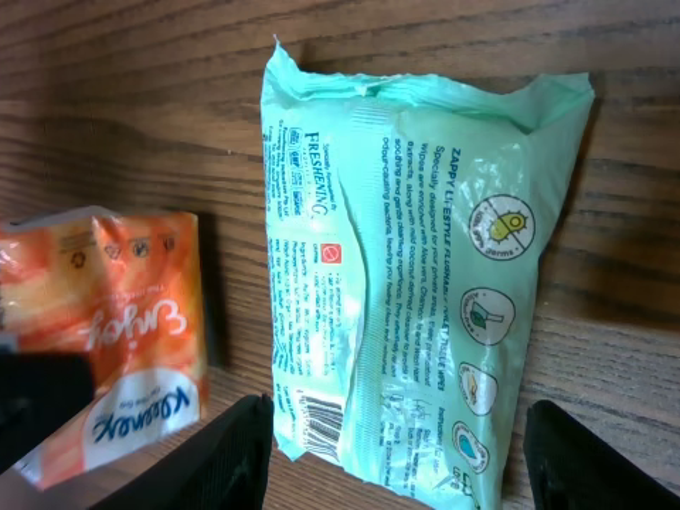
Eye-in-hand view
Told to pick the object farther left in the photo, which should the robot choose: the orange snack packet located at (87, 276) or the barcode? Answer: The orange snack packet.
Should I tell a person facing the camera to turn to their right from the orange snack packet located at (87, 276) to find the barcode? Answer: No.
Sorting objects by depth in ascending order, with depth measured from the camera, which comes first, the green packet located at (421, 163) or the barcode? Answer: The green packet.
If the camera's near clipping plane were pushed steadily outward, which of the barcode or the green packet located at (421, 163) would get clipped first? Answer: The green packet.
